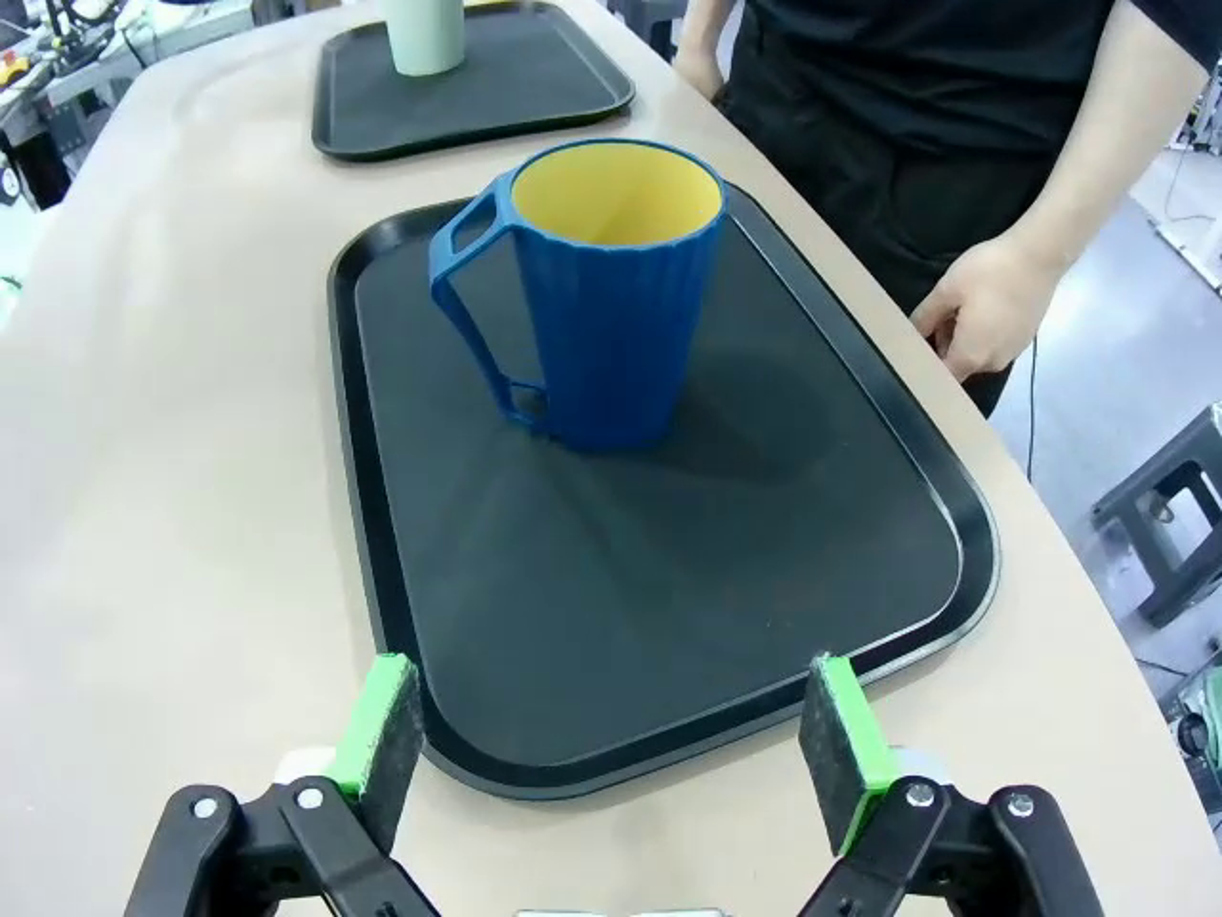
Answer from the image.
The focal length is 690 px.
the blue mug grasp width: 10.4 centimeters
